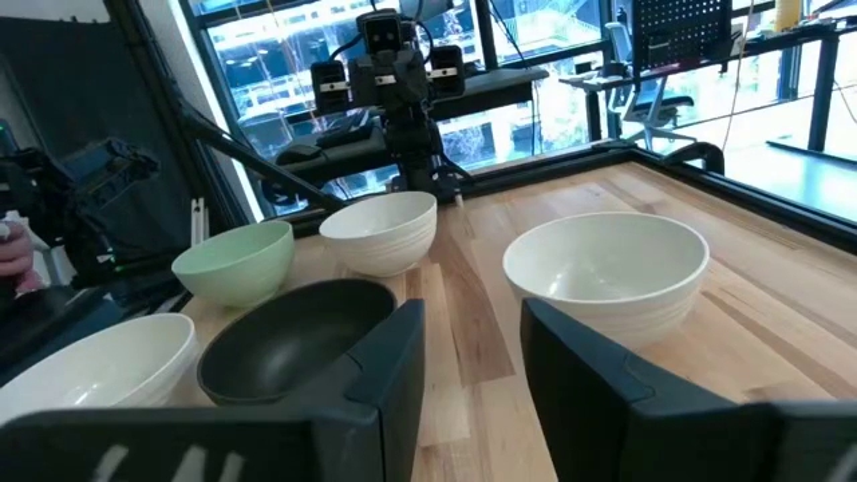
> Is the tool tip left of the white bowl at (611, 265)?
yes
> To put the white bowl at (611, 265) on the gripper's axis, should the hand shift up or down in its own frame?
down
